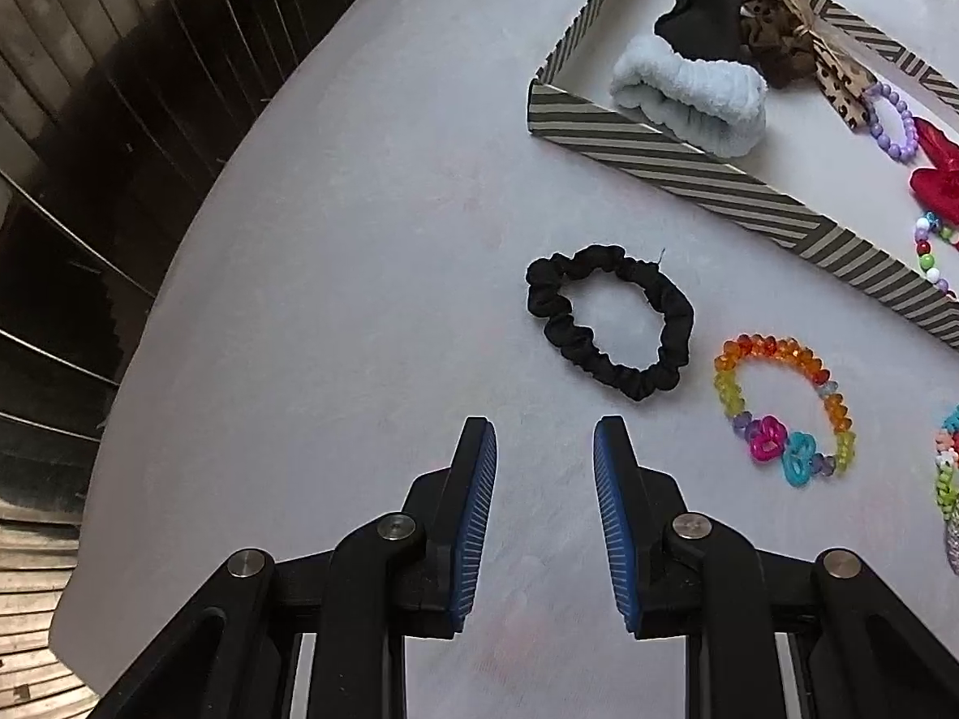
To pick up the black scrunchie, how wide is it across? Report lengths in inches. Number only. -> 2.9
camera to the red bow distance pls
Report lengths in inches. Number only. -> 9.6
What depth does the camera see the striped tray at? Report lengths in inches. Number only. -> 8.7
